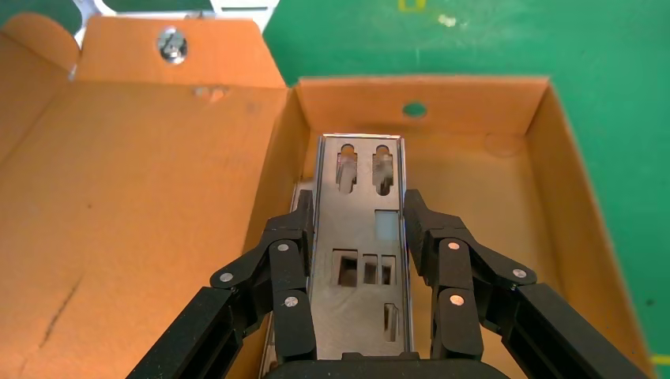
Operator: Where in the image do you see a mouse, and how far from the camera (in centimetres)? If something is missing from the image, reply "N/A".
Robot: N/A
